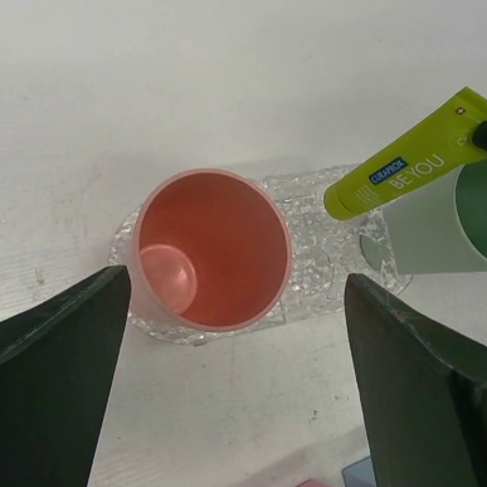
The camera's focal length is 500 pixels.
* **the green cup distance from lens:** 16 inches
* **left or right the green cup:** right
